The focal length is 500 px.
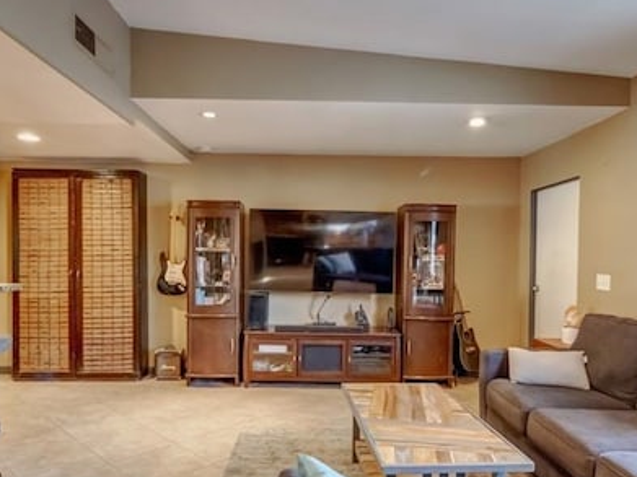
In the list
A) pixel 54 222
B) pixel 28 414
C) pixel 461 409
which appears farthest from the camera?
pixel 54 222

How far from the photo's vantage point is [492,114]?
3.77m

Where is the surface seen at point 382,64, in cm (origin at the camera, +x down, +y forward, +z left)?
(-116, 346, -42)

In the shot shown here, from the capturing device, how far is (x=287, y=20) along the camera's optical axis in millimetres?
3048

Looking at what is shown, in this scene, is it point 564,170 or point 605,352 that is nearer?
point 605,352

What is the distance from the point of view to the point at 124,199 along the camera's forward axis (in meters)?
5.02

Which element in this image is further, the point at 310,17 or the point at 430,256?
the point at 430,256

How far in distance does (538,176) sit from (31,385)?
17.4 ft

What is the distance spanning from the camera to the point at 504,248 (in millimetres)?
5452

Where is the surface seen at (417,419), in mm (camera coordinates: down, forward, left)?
(900, 2461, -492)

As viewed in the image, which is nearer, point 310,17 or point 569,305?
point 310,17

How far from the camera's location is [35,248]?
4.94 m

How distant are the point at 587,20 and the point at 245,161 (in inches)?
136

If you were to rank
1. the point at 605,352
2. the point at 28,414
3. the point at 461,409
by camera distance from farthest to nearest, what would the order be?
1. the point at 28,414
2. the point at 605,352
3. the point at 461,409

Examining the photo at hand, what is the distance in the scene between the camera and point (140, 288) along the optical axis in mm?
5130

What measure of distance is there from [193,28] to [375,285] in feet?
9.53

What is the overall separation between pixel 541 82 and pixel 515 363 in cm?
191

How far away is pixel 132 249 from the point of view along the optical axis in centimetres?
503

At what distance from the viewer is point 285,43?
3408 mm

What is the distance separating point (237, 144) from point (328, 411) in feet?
8.58

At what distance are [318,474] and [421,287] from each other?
4.02m

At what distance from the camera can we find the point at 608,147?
12.6ft

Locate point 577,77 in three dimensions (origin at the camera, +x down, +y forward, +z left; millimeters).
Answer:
(-1099, 3566, -1776)
